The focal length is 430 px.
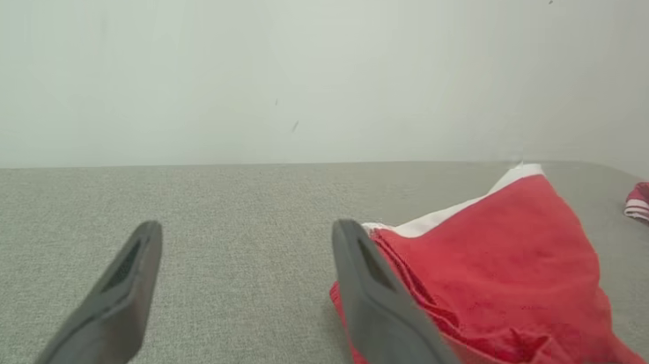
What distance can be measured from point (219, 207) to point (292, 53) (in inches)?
13.01

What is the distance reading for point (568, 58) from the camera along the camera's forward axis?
778 millimetres

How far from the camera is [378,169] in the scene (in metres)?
0.517

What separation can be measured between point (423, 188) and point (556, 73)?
0.450 meters

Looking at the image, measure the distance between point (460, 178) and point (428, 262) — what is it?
257 millimetres

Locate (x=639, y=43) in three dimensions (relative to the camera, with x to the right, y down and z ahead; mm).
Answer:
(518, -228, 811)

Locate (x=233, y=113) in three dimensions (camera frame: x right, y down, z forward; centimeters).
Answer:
(-13.5, -10.2, 63.4)

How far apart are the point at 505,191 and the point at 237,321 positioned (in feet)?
0.661

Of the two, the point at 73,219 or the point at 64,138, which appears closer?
the point at 73,219

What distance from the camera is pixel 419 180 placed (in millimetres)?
499

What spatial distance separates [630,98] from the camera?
2.811 feet

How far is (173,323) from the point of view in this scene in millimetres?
243

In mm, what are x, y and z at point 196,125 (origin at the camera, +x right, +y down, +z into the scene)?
(-189, -86, 622)

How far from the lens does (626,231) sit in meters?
0.456

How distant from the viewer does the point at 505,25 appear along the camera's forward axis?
0.717 meters

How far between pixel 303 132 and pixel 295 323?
45.1 centimetres

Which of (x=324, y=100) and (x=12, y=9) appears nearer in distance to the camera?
(x=12, y=9)

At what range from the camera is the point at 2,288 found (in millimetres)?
241

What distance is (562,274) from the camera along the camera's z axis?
0.273 meters

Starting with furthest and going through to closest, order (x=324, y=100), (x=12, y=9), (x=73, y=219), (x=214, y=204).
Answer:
(x=324, y=100) > (x=12, y=9) > (x=214, y=204) > (x=73, y=219)

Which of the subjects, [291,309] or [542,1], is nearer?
[291,309]

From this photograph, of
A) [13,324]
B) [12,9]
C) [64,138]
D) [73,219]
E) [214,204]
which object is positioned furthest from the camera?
[64,138]

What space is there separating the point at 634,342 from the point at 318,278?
0.706 feet
